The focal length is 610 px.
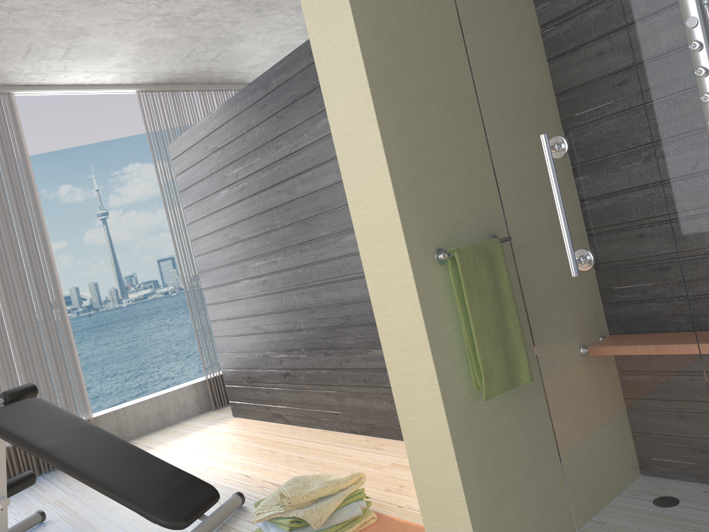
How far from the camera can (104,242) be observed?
1277 inches

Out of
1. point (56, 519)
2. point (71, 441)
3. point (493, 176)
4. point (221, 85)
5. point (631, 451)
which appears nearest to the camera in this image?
point (631, 451)

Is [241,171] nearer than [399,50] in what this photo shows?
No

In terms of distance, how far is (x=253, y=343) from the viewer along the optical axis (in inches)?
167

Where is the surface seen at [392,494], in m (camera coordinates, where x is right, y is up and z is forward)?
(0.16, -0.95, 2.56)

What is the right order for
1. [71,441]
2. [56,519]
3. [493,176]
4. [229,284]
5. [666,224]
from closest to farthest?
[666,224] → [493,176] → [71,441] → [56,519] → [229,284]

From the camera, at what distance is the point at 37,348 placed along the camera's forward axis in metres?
4.39

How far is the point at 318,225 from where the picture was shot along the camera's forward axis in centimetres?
341

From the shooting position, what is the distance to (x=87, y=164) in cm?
3236

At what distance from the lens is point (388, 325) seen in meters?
1.76

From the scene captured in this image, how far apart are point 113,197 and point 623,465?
1346 inches

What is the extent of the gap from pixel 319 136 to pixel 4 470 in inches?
90.2

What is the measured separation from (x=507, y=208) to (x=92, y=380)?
1357 inches

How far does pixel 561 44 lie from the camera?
123 cm

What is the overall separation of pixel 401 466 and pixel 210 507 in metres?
0.87

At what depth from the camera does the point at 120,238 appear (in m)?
32.6

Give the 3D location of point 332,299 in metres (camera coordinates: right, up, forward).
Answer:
(-0.12, -0.19, 3.44)

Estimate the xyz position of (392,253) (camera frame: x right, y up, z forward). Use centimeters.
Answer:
(11, 4, 169)

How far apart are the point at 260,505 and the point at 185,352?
105ft

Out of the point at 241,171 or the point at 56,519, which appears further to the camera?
the point at 241,171

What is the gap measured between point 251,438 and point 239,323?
816mm

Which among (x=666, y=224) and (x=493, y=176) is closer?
(x=666, y=224)

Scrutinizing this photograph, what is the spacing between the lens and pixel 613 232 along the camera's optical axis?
1.22 meters
